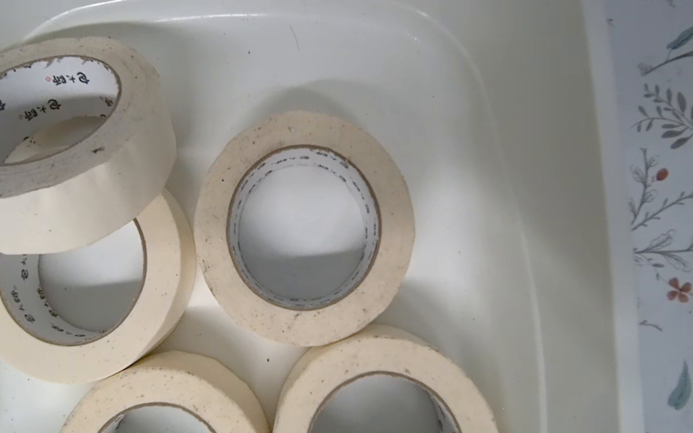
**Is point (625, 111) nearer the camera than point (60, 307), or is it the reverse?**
Point (60, 307)

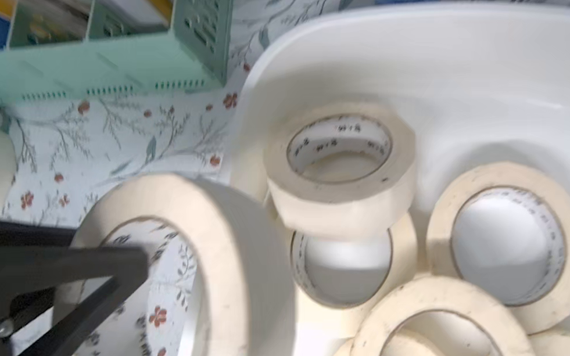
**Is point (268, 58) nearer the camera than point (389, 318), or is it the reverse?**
Point (389, 318)

